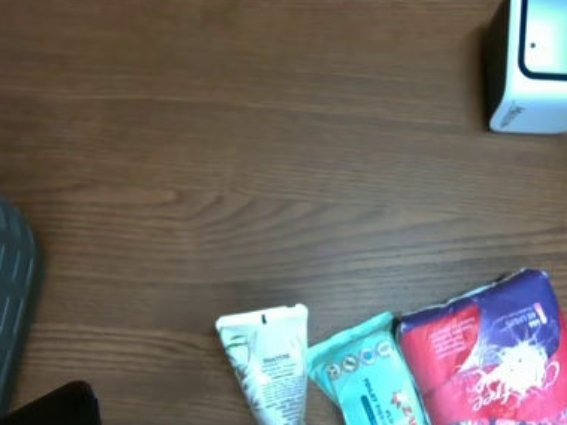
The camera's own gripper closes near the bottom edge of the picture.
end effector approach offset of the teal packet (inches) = 8.9
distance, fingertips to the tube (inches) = 11.3
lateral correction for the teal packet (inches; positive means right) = 0.5
